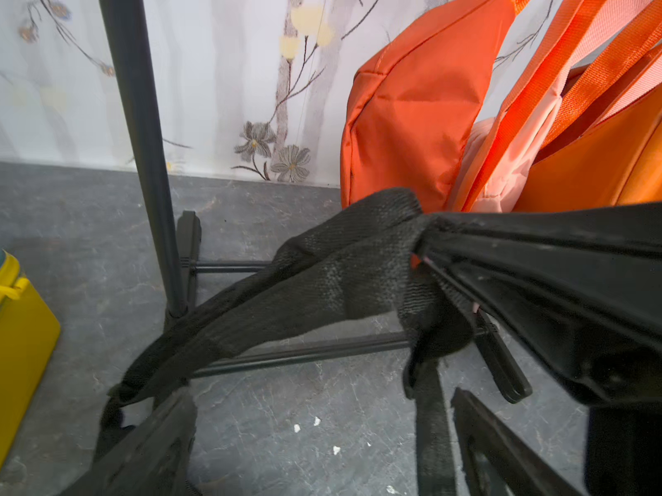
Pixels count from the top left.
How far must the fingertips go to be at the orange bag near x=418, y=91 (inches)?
The orange bag near x=418, y=91 is 10 inches away.
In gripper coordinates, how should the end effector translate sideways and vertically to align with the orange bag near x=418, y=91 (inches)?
Move the gripper 3 inches right and 4 inches up.
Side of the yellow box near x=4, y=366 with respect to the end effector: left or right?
I'm going with left.
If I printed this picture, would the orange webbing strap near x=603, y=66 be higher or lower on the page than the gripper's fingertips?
The orange webbing strap near x=603, y=66 is higher in the picture.
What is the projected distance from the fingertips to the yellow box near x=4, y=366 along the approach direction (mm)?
Around 127 millimeters forward.
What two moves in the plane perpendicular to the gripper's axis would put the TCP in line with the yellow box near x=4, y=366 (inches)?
Go 12 inches left and 5 inches down.
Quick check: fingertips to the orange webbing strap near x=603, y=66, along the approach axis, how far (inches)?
10 inches.
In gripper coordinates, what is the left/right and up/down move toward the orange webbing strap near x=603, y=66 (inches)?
Move 11 inches right and 4 inches up.
